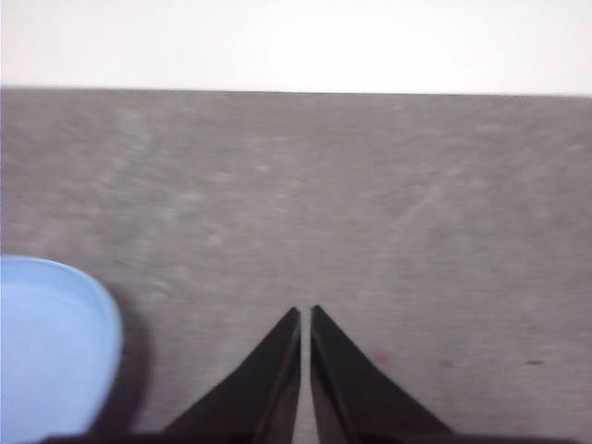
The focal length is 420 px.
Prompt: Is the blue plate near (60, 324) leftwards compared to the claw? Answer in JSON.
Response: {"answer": true}

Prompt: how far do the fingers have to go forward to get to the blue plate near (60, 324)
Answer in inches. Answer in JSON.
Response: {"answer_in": 4.9}

